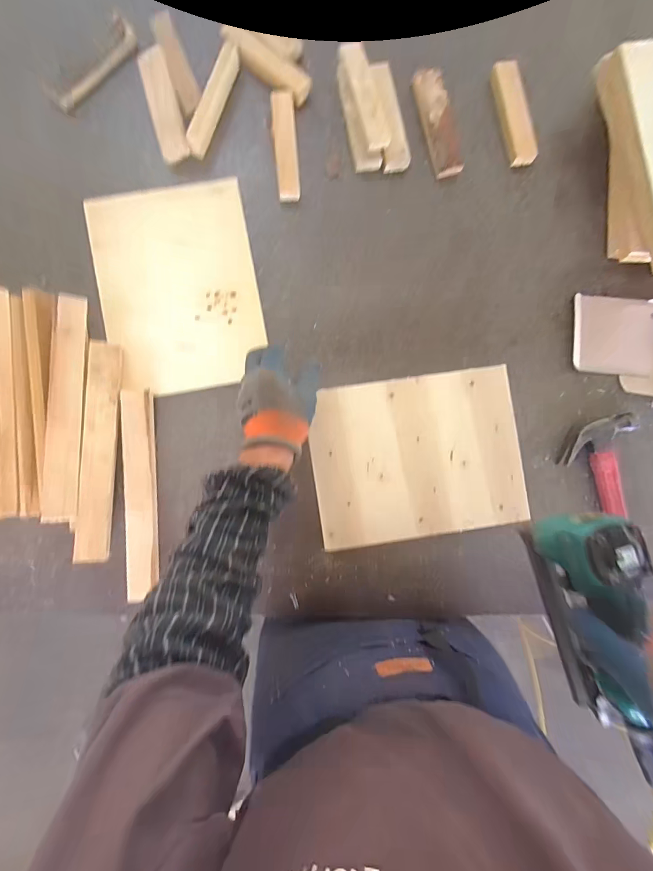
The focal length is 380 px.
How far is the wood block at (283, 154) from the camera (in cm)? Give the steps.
Endpoints: (280, 90), (289, 203)
True size ≈ 17.4 cm
Size in pixels = √((289 - 280)² + (203 - 90)²) = 113 px
Distance from the camera = focal length × true size / size in pixels = 380 × 17.4 / 113 = 58.5 cm
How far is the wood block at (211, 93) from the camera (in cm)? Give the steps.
Endpoints: (235, 45), (191, 154)
True size ≈ 17.6 cm
Size in pixels = √((235 - 191)² + (154 - 45)²) = 118 px
Distance from the camera = focal length × true size / size in pixels = 380 × 17.6 / 118 = 56.7 cm
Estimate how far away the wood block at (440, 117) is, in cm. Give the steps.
Endpoints: (423, 68), (451, 177)
True size ≈ 17.6 cm
Size in pixels = √((451 - 423)² + (177 - 68)²) = 113 px
Distance from the camera = focal length × true size / size in pixels = 380 × 17.6 / 113 = 59.2 cm
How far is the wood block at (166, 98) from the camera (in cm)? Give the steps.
Endpoints: (149, 47), (179, 163)
True size ≈ 18.0 cm
Size in pixels = √((179 - 149)² + (163 - 47)²) = 120 px
Distance from the camera = focal length × true size / size in pixels = 380 × 18.0 / 120 = 57.0 cm
